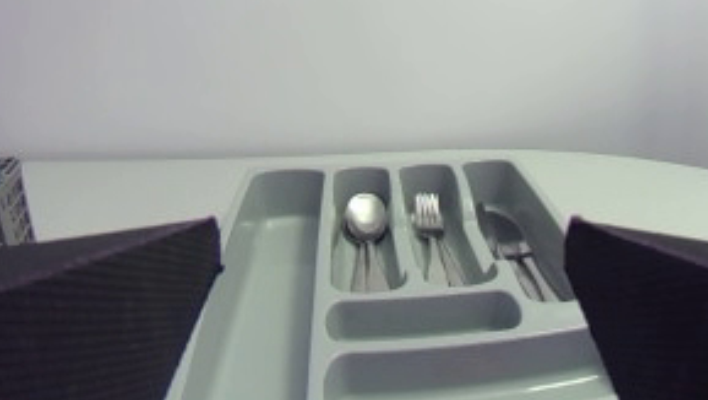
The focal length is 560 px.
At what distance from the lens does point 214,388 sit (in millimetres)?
345

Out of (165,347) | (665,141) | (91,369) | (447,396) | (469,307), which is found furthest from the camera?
(665,141)

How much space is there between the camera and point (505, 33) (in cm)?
76.0

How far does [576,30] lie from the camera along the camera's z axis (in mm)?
760

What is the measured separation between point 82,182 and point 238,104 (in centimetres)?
25.8

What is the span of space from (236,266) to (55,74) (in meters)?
0.544

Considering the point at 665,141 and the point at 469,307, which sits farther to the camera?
the point at 665,141

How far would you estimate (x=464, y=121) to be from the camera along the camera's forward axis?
2.662 feet

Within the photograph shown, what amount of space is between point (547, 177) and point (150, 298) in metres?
0.642

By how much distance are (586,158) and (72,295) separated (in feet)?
2.440

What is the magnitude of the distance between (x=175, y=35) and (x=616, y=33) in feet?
2.187

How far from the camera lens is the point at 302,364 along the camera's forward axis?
375mm

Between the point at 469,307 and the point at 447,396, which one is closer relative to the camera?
the point at 447,396

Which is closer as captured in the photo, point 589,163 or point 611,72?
point 589,163

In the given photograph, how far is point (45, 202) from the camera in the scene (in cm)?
65.0

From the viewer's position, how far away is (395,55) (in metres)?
0.771

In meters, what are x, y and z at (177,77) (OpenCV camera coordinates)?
(-0.262, -0.172, 0.778)

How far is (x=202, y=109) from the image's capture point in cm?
79.7

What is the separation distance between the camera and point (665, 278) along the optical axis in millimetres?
76

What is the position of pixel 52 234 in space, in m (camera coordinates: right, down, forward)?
(-0.339, 0.053, 0.566)

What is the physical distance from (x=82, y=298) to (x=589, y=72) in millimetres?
843

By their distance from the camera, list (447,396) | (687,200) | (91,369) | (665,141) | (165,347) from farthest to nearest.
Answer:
(665,141)
(687,200)
(447,396)
(165,347)
(91,369)

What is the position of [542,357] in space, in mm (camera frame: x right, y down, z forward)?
(115, 103, 330)
